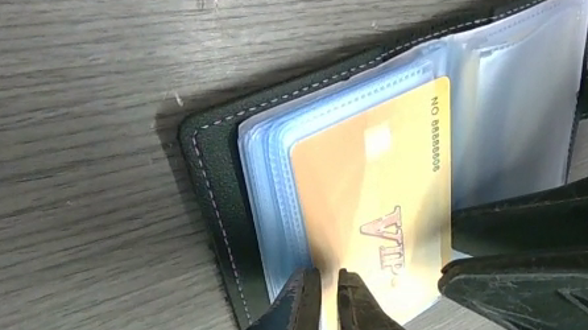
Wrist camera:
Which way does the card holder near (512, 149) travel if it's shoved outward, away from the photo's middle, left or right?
right
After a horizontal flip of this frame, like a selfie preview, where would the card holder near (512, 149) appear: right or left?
left
